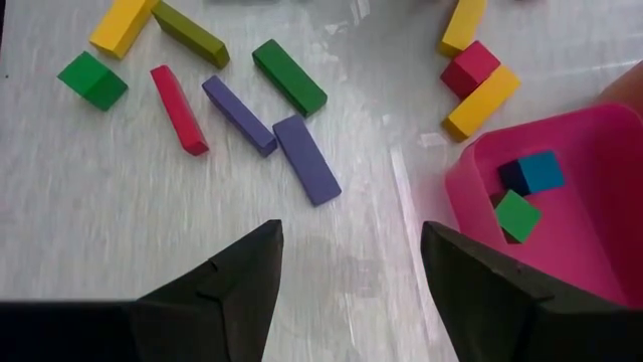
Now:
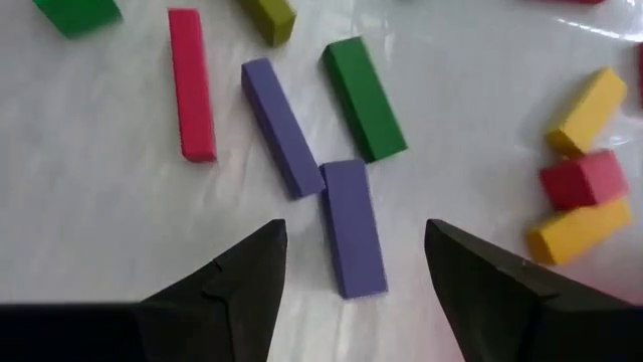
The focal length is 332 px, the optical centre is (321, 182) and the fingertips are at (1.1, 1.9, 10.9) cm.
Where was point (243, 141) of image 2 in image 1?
[222, 133]
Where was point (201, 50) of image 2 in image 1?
[176, 87]
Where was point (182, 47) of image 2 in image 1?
[165, 89]
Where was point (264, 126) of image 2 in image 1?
[230, 119]
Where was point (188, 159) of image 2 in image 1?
[191, 153]
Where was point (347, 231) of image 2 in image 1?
[302, 162]
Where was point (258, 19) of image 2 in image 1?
[205, 55]
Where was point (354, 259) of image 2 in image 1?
[312, 178]
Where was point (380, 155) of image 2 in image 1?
[313, 110]
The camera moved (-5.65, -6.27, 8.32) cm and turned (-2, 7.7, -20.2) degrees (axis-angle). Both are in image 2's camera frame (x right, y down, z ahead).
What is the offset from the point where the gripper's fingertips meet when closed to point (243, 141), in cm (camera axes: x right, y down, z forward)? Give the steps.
Same point in image 1: (222, 133)
Lens distortion: small
Corrected for the turn = (222, 133) rotated by (2, -7.7, 20.2) degrees = (198, 78)
Parallax in y = 78 − 141 = -63 px
Pixels from centre = 78 − 182 = -104 px
Depth = (focal length × move down − pixels from centre × move ahead) / parallax = (332 × (-6.27) − (-104) × 8.32) / (-63) = (-2081.64 − (-865.28)) / (-63) = -1216.36 / (-63) = 19.3 cm
Right of the camera = (x − centre x) × depth / focal length = (243 − 321) × 19.3 / 332 = -4.5 cm
Down from the camera = (y − centre y) × depth / focal length = (141 − 182) × 19.3 / 332 = -2.4 cm
From the fingertips = (right, down, depth) − fingertips = (-4.5, -2.4, 19.3) − (1.1, 1.9, 10.9) = (-5.6, -4.3, 8.4) cm
Between the fingers? no
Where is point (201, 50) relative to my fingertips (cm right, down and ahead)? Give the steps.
Same point in image 1: (176, 87)
Lens distortion: small
Corrected for the turn = (176, 87) rotated by (2, -7.7, 20.2) degrees = (166, 12)
Parallax in y = 12 − 50 = -38 px
Pixels from centre = 12 − 182 = -170 px
Depth = (focal length × move down − pixels from centre × move ahead) / parallax = (332 × (-6.27) − (-170) × 8.32) / (-38) = (-2081.64 − (-1414.4)) / (-38) = -667.24 / (-38) = 17.6 cm
Right of the camera = (x − centre x) × depth / focal length = (201 − 321) × 17.6 / 332 = -6.4 cm
Down from the camera = (y − centre y) × depth / focal length = (50 − 182) × 17.6 / 332 = -7.0 cm
From the fingertips = (right, down, depth) − fingertips = (-6.4, -7.0, 17.6) − (1.1, 1.9, 10.9) = (-7.5, -8.9, 6.7) cm
Between the fingers? no
